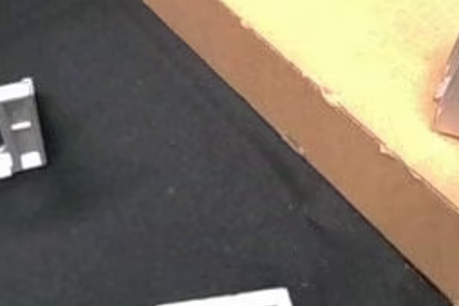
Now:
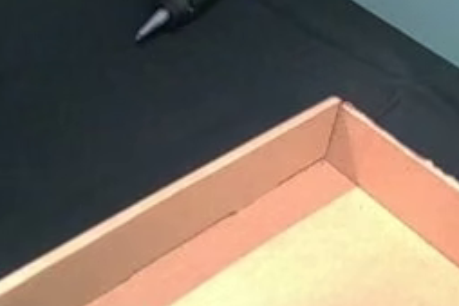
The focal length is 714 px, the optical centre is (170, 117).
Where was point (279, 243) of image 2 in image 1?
out of view
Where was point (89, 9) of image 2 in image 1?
out of view
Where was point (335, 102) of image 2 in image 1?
out of view
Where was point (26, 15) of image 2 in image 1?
out of view
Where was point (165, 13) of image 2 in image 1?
out of view
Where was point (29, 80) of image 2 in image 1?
out of view
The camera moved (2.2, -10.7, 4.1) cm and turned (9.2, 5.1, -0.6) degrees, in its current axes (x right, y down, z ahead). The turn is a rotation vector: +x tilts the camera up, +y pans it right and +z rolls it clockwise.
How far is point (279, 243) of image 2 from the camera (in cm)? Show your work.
In image 1: out of view, so can't triangulate
Depth by eye ≈ 33.4 cm
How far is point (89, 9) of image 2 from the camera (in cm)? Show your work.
In image 1: out of view, so can't triangulate
Depth by eye ≈ 46.7 cm
